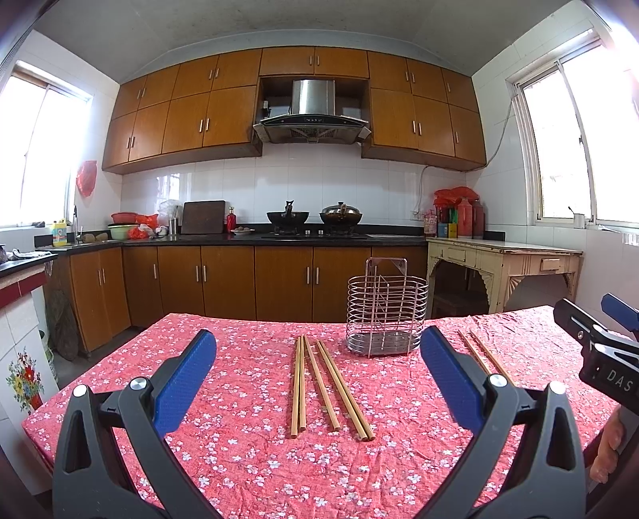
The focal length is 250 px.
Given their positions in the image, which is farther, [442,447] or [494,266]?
[494,266]

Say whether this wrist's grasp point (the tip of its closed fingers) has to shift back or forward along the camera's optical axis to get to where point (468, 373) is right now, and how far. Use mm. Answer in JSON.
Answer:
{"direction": "back", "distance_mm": 60}

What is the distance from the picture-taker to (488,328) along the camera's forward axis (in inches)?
18.93

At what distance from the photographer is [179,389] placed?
74mm

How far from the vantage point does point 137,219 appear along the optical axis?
179.0 cm

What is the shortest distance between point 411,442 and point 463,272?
1.701 m

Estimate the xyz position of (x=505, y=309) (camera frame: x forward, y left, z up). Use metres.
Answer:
(1.527, -1.496, -0.401)

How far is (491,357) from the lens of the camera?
1.142 feet

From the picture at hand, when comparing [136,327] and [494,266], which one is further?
[136,327]

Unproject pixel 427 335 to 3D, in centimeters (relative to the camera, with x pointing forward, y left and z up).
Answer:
(10.6, -5.2, -3.6)

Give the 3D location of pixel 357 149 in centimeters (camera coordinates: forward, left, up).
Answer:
(200.5, -33.8, 97.3)

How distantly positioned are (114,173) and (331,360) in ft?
8.942

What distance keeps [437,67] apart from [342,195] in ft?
5.268

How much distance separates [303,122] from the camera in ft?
5.084

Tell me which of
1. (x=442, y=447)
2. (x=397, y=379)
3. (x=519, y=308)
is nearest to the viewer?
(x=442, y=447)

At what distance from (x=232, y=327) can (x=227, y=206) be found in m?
1.738

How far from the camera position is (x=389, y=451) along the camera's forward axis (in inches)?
7.48

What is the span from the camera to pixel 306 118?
1.532m

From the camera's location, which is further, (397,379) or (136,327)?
(136,327)

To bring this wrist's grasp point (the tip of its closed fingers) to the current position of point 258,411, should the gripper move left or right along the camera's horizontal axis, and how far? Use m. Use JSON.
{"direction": "left", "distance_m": 0.074}

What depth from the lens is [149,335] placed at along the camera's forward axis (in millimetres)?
400

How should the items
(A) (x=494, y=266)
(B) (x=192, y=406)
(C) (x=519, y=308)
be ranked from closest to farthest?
(B) (x=192, y=406) < (A) (x=494, y=266) < (C) (x=519, y=308)

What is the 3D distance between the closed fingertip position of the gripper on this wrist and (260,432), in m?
0.192

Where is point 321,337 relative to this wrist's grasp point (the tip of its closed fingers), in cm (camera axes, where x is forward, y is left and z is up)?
(35.3, -0.5, -12.3)

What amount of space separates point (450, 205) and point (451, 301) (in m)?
1.045

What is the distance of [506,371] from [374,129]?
5.817 feet

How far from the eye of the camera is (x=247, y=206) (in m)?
2.023
